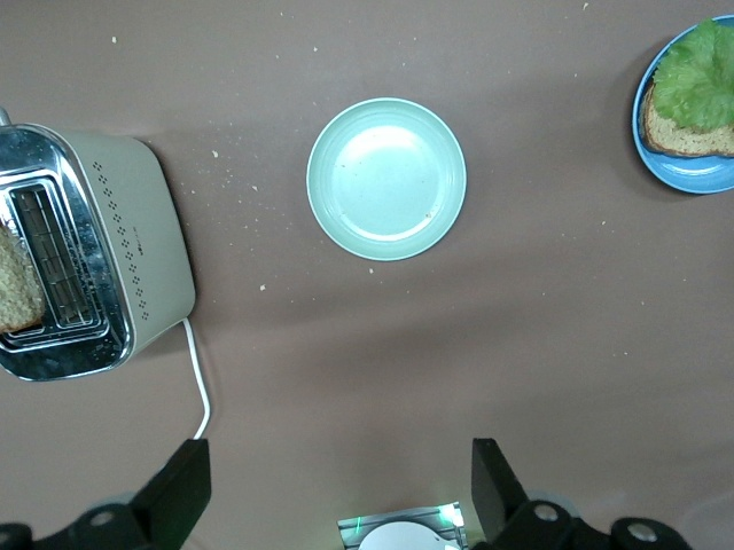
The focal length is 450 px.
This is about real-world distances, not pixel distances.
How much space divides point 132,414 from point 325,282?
0.361 metres

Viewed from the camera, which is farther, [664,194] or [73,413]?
[73,413]

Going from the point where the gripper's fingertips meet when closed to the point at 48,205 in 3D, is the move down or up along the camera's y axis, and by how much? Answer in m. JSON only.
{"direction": "up", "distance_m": 0.132}

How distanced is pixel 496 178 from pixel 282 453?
505 millimetres

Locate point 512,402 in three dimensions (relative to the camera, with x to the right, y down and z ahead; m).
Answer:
(0.206, 0.180, 0.646)

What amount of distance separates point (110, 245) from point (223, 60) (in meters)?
0.273

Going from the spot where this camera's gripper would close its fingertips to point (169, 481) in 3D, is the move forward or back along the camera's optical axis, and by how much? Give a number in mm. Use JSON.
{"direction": "back", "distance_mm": 44}

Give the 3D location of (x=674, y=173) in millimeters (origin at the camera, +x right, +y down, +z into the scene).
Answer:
(383, -134, 555)

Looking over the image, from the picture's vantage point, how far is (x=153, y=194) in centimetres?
52.7

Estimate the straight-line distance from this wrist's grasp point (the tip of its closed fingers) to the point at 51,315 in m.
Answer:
0.414

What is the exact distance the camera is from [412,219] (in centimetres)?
58.0

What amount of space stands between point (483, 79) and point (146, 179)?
423 millimetres

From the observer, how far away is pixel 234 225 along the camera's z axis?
0.592m

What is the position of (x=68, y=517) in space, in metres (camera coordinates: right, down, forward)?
(-0.489, 0.384, 0.712)

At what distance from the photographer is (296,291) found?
2.011 ft

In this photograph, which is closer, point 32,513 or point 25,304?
point 25,304

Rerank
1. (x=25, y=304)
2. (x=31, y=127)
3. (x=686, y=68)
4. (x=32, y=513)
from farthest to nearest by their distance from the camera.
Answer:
(x=32, y=513)
(x=686, y=68)
(x=25, y=304)
(x=31, y=127)

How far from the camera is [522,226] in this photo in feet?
1.919

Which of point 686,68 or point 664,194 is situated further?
point 664,194

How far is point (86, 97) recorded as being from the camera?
55.8 cm

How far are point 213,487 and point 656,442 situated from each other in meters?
0.679

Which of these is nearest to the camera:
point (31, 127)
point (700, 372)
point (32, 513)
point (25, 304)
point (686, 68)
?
point (31, 127)

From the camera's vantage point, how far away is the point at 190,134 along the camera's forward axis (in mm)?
566

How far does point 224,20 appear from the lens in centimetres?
53.3

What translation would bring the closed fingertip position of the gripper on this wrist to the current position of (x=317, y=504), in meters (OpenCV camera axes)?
(-0.074, 0.293, 0.533)

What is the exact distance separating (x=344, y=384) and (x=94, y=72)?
52.2cm

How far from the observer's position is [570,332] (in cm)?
61.9
